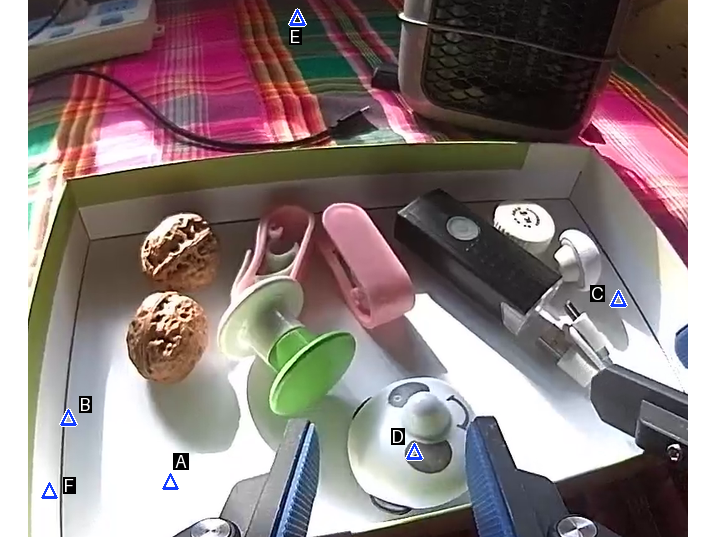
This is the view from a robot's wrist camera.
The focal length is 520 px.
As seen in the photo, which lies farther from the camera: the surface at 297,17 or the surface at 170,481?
surface at 297,17
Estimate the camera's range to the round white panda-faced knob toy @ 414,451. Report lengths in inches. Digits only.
5
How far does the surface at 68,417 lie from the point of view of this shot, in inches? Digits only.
6
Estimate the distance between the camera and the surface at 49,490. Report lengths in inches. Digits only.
5
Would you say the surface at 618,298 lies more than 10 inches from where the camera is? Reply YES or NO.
NO
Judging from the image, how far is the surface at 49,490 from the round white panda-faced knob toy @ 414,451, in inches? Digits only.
4
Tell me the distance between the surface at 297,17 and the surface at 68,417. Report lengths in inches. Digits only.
14
